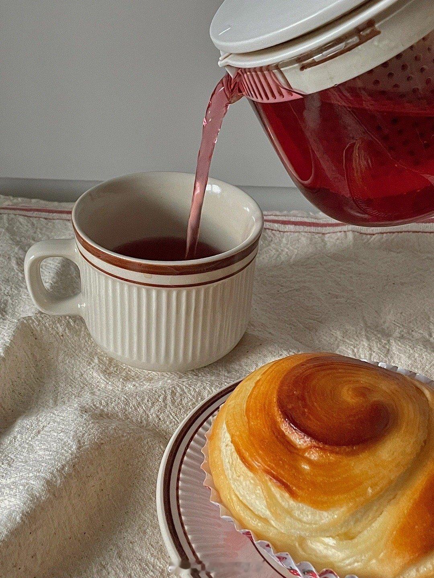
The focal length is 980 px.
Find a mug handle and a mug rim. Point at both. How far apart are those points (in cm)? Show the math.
Mug handle: at (38, 282), depth ≈ 49.0 cm
Mug rim: at (170, 264), depth ≈ 43.8 cm
Offset in the image plane ≈ 6.9 cm
Depth offset = 49.0 - 43.8 = 5.2 cm
Straight-line distance = √(offset in the image plane² + depth offset²) = √(6.9² + 5.2²) = 8.6 cm
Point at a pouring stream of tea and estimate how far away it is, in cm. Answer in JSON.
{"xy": [206, 152], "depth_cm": 42.1}
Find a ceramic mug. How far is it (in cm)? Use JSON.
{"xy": [156, 288], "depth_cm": 44.5}
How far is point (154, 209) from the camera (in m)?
0.51
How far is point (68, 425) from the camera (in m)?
0.44
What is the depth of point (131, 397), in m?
0.46
